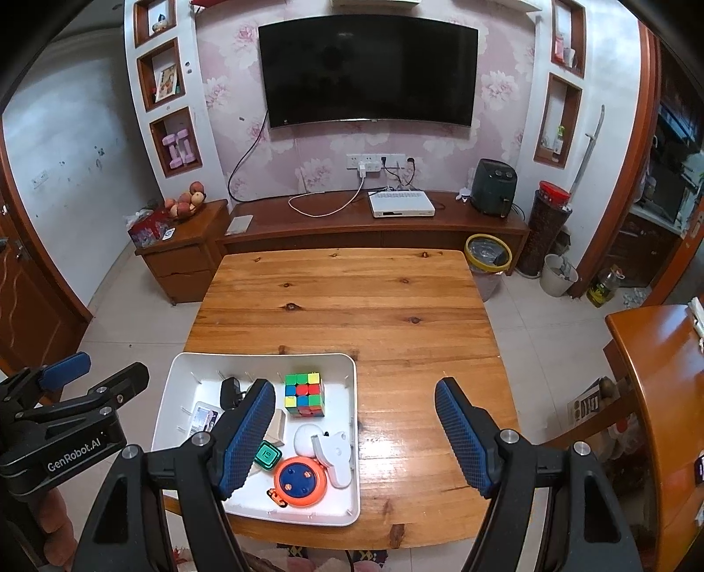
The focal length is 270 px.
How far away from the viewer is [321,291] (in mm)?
590

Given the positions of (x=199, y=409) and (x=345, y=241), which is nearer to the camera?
(x=199, y=409)

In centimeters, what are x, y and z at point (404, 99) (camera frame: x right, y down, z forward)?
(24.0, -105.8, 103.8)

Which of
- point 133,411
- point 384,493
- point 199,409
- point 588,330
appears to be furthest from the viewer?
point 588,330

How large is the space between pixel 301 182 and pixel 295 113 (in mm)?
450

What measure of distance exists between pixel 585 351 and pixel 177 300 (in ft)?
8.22

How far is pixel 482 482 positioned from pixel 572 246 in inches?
76.71

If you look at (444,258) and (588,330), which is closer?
(444,258)

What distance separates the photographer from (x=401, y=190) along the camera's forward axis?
1487 mm

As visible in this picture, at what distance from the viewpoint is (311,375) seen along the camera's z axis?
400 mm

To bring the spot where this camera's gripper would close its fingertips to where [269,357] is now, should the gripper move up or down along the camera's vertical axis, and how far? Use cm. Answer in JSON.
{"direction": "down", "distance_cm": 3.2}

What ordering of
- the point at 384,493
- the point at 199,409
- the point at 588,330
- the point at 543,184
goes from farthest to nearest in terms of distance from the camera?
the point at 588,330
the point at 543,184
the point at 199,409
the point at 384,493

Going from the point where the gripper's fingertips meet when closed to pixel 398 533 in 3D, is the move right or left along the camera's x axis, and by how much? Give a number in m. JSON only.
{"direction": "right", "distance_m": 0.060}

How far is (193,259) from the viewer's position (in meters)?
1.20

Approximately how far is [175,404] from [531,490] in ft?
1.58

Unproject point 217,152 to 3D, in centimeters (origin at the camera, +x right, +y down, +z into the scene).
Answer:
(-75.9, -86.5, 115.6)

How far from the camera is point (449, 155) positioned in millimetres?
1327

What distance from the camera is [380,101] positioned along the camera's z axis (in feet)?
3.45

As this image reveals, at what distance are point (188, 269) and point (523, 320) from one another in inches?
73.60

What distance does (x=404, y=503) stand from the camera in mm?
319

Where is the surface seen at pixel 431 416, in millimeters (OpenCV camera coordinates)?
(123, 171, 408)

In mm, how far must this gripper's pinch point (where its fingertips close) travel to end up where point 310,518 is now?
290

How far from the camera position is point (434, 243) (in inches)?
53.57

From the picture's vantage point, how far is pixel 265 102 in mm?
1040

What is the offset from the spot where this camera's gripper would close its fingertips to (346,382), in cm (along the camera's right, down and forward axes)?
(-1.7, 7.9, 30.3)

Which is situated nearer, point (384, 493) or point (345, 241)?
point (384, 493)

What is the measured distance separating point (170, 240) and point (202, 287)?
1.177 feet
